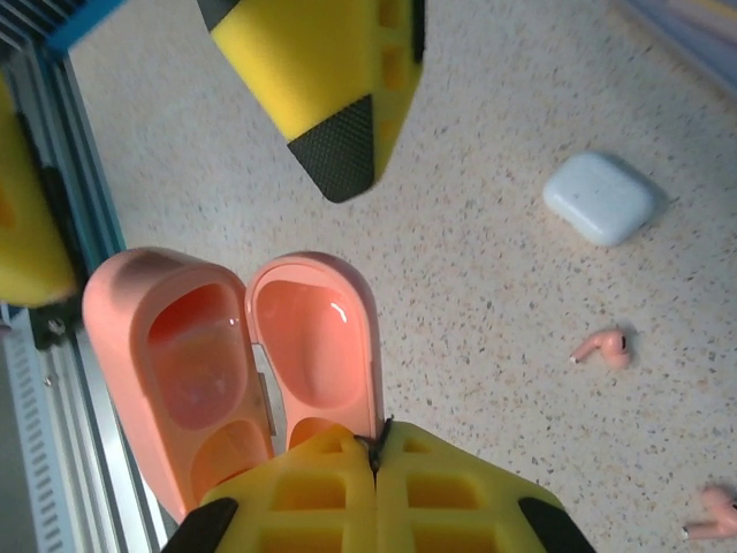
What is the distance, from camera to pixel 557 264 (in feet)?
0.935

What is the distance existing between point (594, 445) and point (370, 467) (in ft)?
0.765

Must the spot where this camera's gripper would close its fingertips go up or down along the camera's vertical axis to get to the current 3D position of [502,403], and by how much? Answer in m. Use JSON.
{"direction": "down", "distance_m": 0.041}

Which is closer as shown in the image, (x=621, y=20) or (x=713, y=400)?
(x=713, y=400)

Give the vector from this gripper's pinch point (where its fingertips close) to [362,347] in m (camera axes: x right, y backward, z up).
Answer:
(-0.003, 0.018, 0.024)

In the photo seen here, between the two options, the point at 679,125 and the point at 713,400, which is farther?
the point at 679,125

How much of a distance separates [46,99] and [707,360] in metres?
0.684

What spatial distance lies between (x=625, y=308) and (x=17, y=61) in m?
0.735

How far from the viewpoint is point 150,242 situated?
414mm

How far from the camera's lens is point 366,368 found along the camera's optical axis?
76mm

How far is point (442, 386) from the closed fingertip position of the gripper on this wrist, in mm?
207

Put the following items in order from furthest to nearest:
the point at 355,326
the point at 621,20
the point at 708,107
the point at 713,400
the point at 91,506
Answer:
the point at 91,506, the point at 621,20, the point at 708,107, the point at 713,400, the point at 355,326

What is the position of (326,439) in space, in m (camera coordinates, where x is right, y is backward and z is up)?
(-0.008, -0.081, -0.029)

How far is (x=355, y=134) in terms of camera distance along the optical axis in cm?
10.3

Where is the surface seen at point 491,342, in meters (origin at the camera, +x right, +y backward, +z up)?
(0.077, -0.288, -0.039)

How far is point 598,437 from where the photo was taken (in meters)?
0.256

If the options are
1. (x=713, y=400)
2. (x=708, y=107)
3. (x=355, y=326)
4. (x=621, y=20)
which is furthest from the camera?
(x=621, y=20)

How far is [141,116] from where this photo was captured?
1.510 ft

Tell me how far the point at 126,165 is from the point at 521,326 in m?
0.406

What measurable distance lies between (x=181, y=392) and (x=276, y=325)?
0.019m

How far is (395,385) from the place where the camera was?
0.996 feet

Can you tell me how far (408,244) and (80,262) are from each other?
1.081 ft

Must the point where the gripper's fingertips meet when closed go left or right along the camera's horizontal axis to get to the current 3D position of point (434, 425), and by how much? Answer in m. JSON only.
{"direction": "right", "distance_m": 0.040}

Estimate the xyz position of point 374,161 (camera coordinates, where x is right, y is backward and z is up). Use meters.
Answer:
(0.001, -0.104, 0.028)

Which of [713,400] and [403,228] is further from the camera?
[403,228]

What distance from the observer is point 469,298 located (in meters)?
0.300

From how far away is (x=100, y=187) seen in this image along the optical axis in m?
0.457
